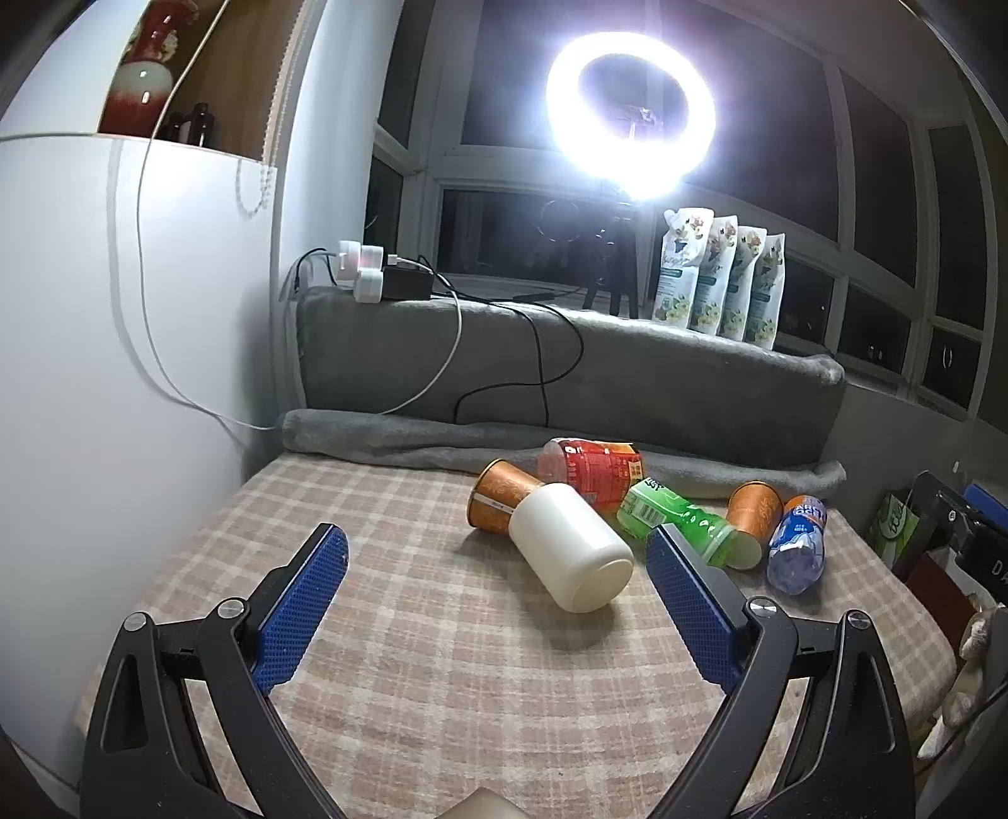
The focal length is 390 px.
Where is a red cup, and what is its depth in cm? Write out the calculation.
Pixel: (593, 470)
Edges: (549, 441), (629, 488)
Span in the image = √((629 − 549)² + (488 − 441)²) = 93 px
Physical span ≈ 9.5 cm
Depth = focal length × physical span ÷ span in the image = 390 × 9.5 ÷ 93 = 39.8 cm
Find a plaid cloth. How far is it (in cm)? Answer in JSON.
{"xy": [410, 630], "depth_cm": 24.6}
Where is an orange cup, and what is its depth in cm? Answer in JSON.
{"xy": [501, 501], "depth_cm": 33.0}
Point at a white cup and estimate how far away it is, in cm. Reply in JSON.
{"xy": [571, 549], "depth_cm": 26.6}
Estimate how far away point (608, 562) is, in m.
0.253
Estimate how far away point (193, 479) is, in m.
0.343
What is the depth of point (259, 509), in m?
0.343
